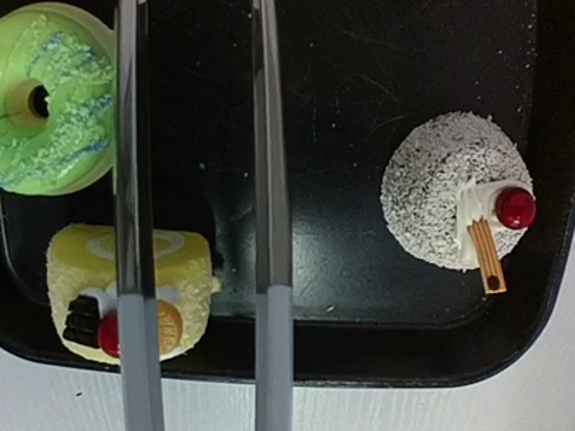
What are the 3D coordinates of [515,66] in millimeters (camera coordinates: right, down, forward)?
(87, -56, 166)

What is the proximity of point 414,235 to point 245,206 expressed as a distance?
0.062m

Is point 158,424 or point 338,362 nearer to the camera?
point 158,424

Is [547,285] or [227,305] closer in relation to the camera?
[547,285]

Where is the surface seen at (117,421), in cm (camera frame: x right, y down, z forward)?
(-8.1, 10.1, 21.3)

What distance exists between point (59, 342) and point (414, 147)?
0.512 ft

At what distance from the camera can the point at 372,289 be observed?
19.2 centimetres

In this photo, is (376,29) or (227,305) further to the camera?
(227,305)

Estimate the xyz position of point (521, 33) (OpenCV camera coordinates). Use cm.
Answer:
(9.0, -6.8, 16.3)

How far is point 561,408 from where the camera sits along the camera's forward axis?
21.6 cm

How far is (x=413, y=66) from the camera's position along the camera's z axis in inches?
6.57

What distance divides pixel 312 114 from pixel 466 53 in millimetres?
62

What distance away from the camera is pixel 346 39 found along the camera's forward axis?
16.4 centimetres

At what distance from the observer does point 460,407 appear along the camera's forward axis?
0.697 ft

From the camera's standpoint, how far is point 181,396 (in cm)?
20.8

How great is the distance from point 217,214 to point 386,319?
81 mm

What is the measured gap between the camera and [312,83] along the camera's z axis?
0.552 ft

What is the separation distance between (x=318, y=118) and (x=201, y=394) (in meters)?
0.130

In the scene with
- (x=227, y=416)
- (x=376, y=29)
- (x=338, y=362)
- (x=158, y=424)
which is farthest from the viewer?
(x=227, y=416)

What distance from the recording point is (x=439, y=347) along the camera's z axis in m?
0.191

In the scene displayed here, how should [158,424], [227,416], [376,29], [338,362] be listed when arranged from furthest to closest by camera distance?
[227,416]
[338,362]
[376,29]
[158,424]

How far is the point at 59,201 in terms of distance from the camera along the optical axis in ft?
0.586

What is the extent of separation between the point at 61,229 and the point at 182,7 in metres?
0.093
